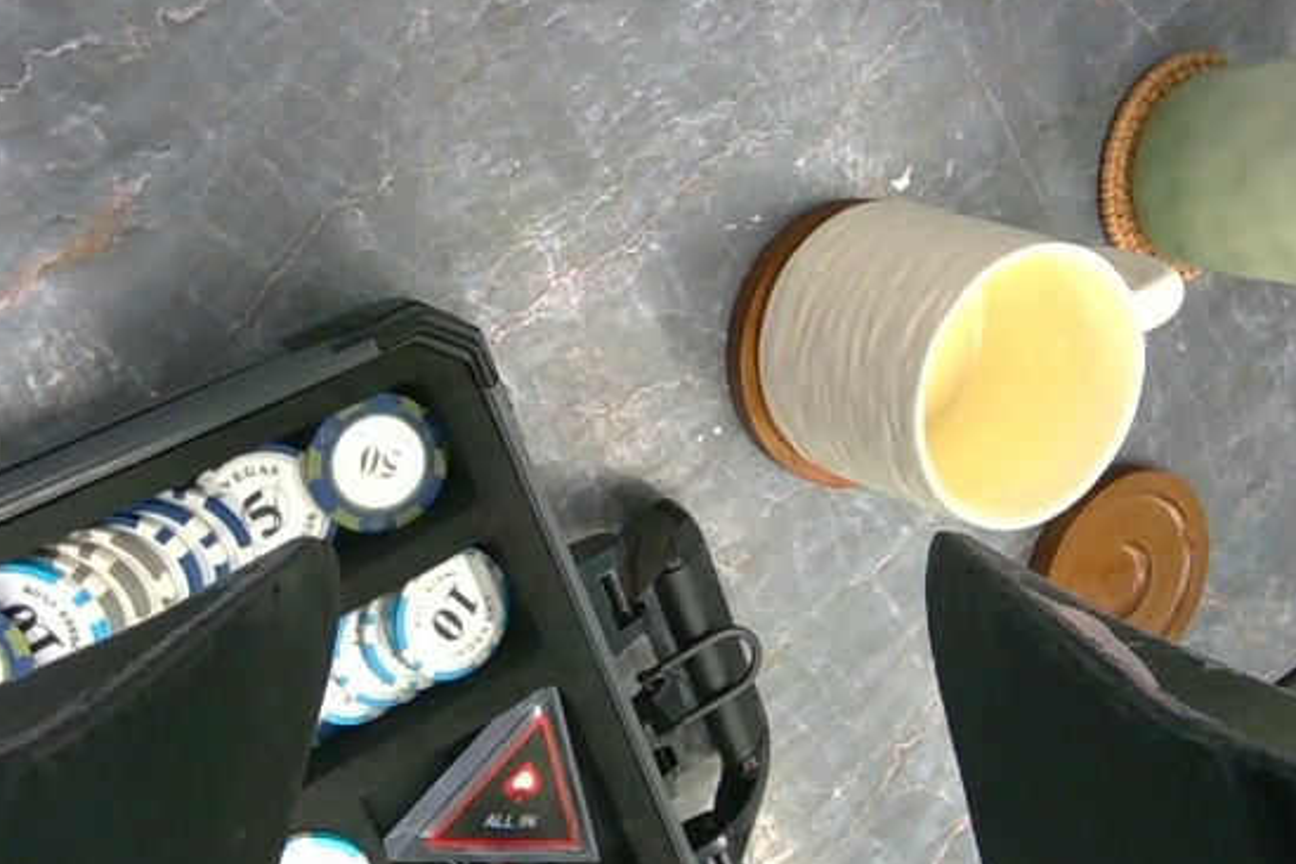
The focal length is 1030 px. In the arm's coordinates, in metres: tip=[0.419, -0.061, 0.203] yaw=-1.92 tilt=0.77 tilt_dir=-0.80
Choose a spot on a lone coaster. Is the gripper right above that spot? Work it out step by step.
Lone coaster: pixel (1134, 546)
Spot straight below the gripper: (424, 396)
Gap right in the picture ≈ 0.338 m
Gap up in the picture ≈ -0.105 m
Picture right, in the arm's axes = (cos(yaw), sin(yaw)) = (cos(-1.92), sin(-1.92)) = (-0.342, -0.940)
Picture up, in the arm's axes = (-sin(yaw), cos(yaw)) = (0.940, -0.342)
Move = gap right × picture right + gap up × picture up = 0.338 × (-0.342, -0.940) + (-0.105) × (0.940, -0.342) = (-0.214, -0.282) m
Goal = tip + move = (0.419, -0.061) + (-0.214, -0.282) = (0.205, -0.343) m
Length of the move = √((-0.214)² + (-0.282)²) = 0.354 m
Lined up (within 0.02 m)? 0.354 ≥ 0.02, so no
